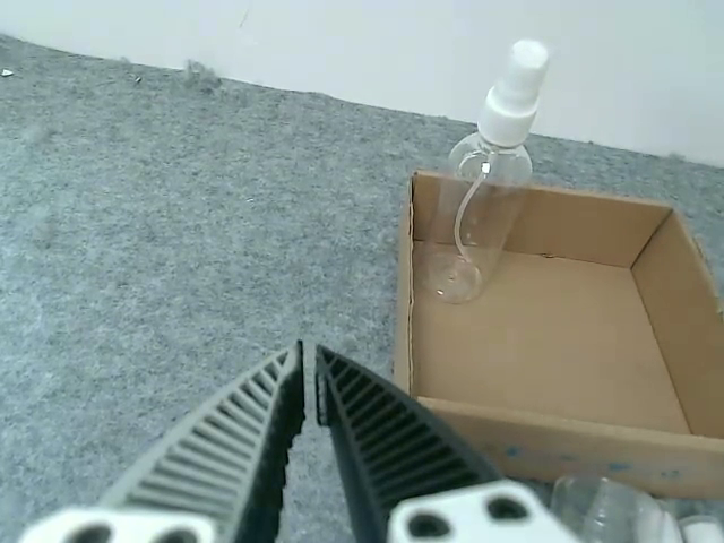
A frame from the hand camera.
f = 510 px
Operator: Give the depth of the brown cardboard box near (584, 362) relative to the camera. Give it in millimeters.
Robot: 287 mm
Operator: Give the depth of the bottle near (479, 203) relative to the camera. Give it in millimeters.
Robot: 260 mm
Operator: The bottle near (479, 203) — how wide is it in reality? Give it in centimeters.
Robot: 4.0 cm
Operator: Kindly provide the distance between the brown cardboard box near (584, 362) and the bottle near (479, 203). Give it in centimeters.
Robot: 11.1 cm
